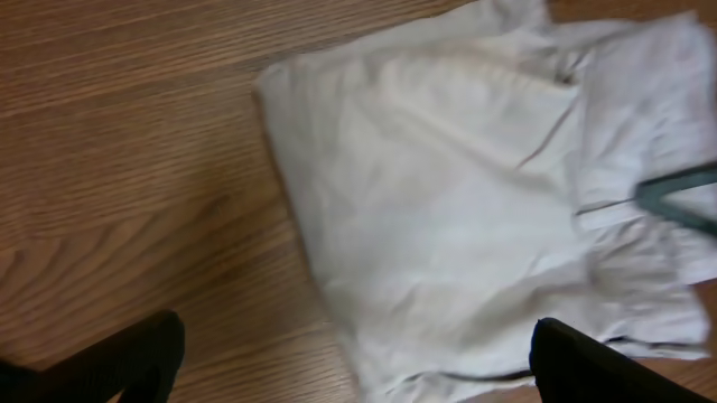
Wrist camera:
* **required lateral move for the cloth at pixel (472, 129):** Right.
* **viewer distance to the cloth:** 0.303 m.
